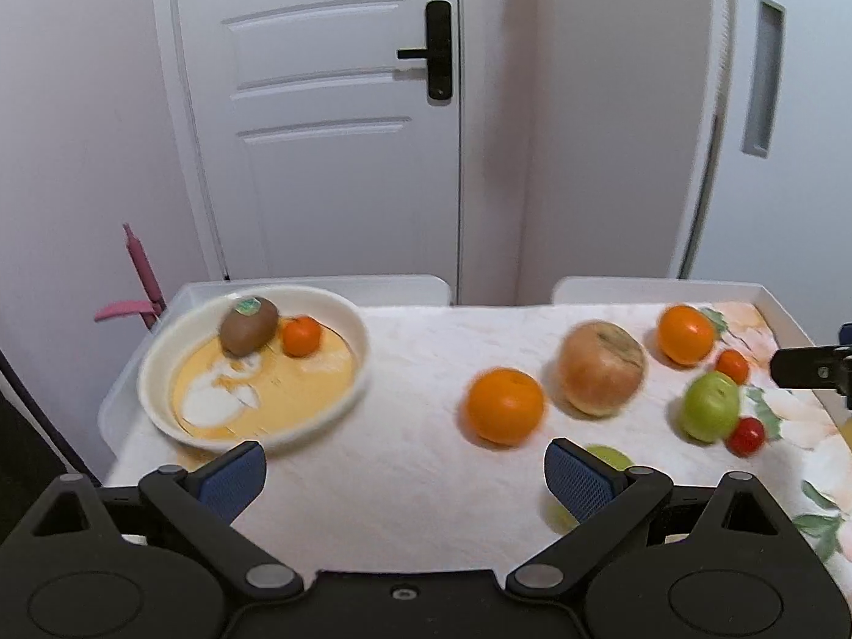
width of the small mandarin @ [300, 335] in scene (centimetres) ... 3.8
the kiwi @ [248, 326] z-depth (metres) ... 0.386
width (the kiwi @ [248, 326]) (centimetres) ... 6.4
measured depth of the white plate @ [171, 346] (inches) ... 14.9
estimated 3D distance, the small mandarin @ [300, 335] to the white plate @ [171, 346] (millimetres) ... 125
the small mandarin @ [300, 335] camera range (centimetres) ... 38.4
